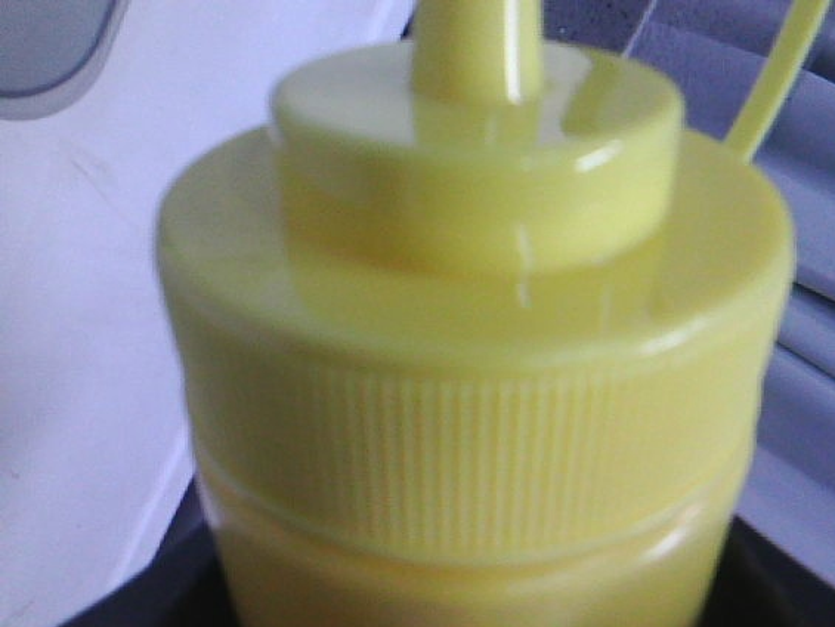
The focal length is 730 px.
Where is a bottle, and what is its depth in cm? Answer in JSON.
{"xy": [475, 295], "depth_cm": 5.7}
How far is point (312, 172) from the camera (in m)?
0.06
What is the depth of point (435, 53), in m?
0.07
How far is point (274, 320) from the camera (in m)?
0.06
